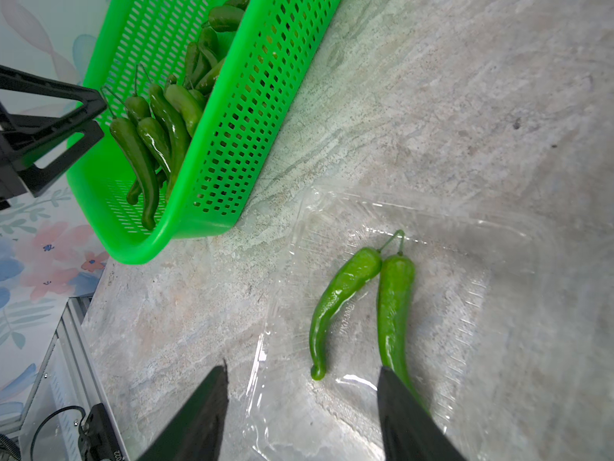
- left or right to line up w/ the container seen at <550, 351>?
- Right
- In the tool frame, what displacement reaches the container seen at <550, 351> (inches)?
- 5.3 in right / 1.2 in down / 1.5 in forward
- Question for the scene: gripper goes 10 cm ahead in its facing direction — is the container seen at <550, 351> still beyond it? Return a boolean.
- False
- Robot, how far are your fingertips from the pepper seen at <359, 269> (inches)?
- ~3.9 in
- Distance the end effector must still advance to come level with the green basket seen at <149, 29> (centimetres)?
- ~32.2 cm
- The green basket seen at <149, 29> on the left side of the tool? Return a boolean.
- True
